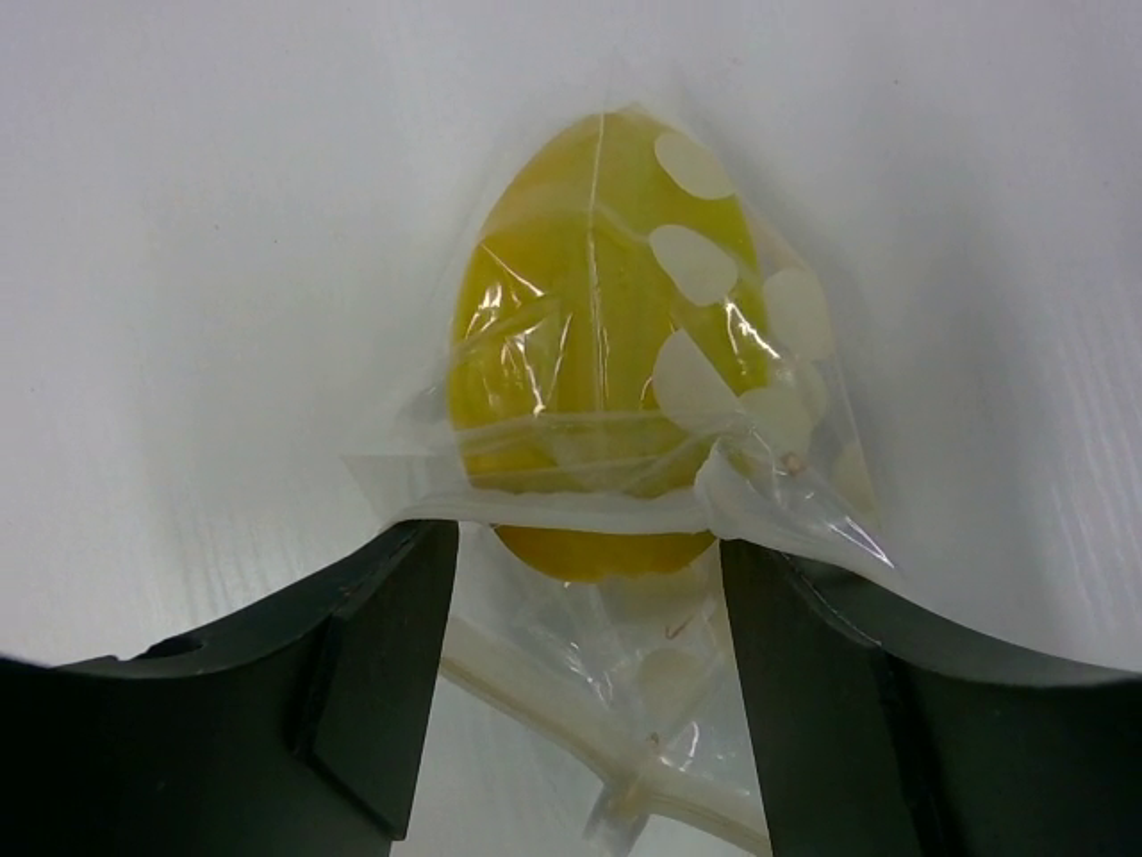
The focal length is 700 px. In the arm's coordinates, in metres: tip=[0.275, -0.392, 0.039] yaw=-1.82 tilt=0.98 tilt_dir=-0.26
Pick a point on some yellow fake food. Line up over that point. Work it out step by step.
Yellow fake food: at (609, 325)
Going straight down, the gripper lands at: (584, 519)
Error right in the image ≈ 0.004 m
Error up in the image ≈ 0.033 m
Image right, in the arm's axes = (cos(yaw), sin(yaw)) = (cos(-1.82), sin(-1.82)) = (-0.247, -0.969)
Image up, in the arm's axes = (-sin(yaw), cos(yaw)) = (0.969, -0.247)
Move = error right × image right + error up × image up = 0.004 × (-0.247, -0.969) + 0.033 × (0.969, -0.247) = (0.031, -0.012) m
Goal = tip + move = (0.275, -0.392) + (0.031, -0.012) = (0.306, -0.404) m
Distance to move = √(0.031² + (-0.012)²) = 0.033 m
Already lined up (within 0.02 m)? 0.033 ≥ 0.02, so no
